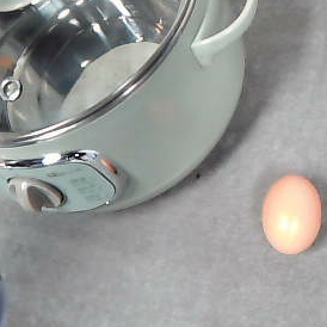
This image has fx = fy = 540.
1. What depth does the camera see the egg located at [291, 214] at (m)? Tell me briefly.
About 0.369m from the camera.
2. What depth does the camera see the pot located at [97, 80] at (m)? Tell me briefly.
About 0.507m from the camera.
3. What depth does the camera see point [160, 101] at (m)? Tell me briefly.
About 0.359m from the camera.
